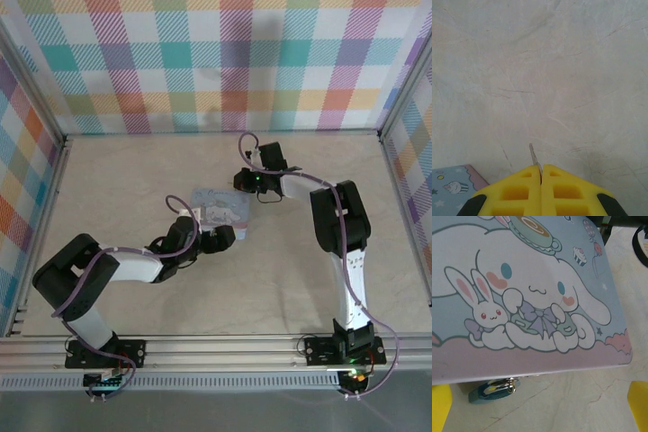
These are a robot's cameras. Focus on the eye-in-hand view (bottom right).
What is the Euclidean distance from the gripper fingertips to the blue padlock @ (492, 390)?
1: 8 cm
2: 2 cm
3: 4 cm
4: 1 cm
3: 4 cm
